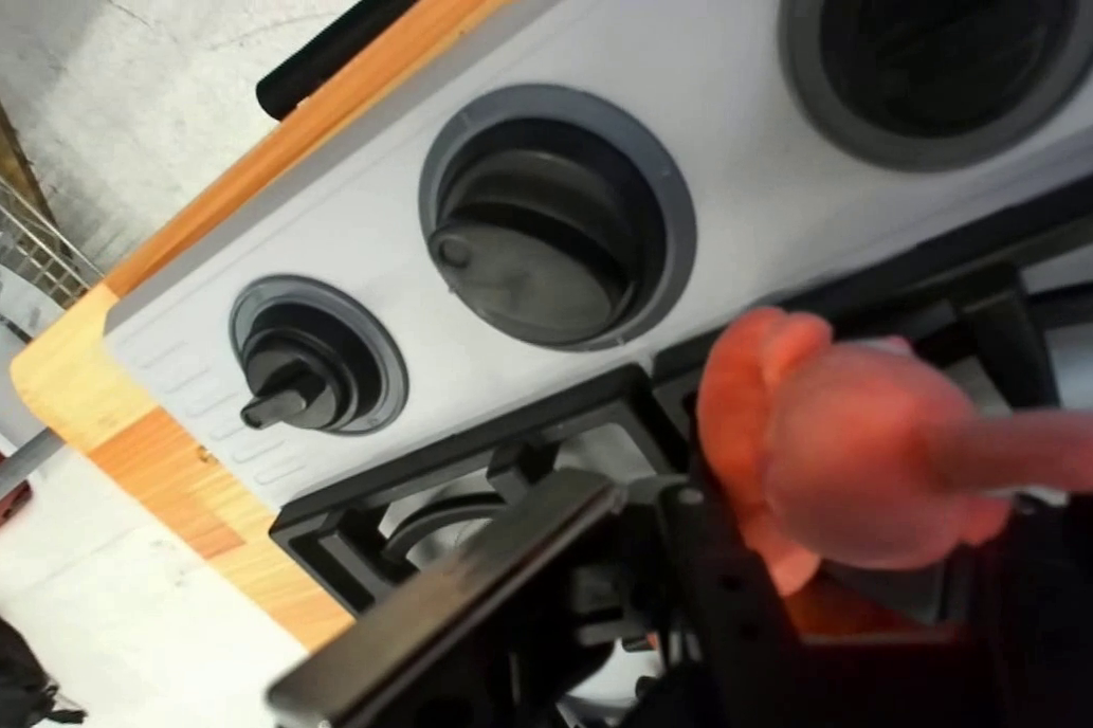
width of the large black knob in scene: 4.5 cm
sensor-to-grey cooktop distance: 15.0 cm
